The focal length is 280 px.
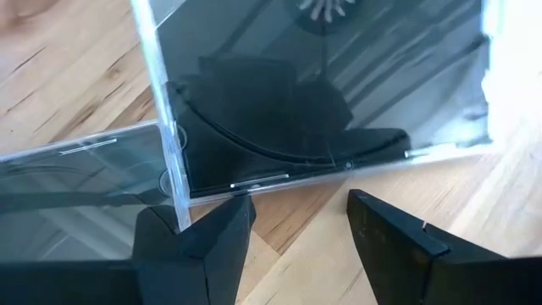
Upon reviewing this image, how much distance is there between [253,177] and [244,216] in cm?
2.6

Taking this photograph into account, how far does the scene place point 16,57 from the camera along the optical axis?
0.113 metres

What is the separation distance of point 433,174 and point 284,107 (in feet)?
0.221

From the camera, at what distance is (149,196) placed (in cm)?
11.9

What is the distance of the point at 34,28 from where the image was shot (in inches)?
4.51

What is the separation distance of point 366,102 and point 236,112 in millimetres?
56

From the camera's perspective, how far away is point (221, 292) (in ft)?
0.232

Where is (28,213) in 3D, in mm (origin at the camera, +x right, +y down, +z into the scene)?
(-105, 25, 116)

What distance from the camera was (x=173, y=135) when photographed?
0.118m

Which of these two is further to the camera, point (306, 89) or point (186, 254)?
point (306, 89)

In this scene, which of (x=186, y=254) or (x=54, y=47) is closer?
(x=186, y=254)

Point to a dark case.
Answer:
(330,94)

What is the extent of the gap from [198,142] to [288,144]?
39 millimetres

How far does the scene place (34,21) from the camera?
0.376 feet

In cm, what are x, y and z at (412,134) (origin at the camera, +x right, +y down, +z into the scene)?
(5.8, -0.8, 11.6)

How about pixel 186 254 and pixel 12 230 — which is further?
pixel 12 230

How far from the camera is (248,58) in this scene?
0.394 ft

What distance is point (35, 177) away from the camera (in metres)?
0.116
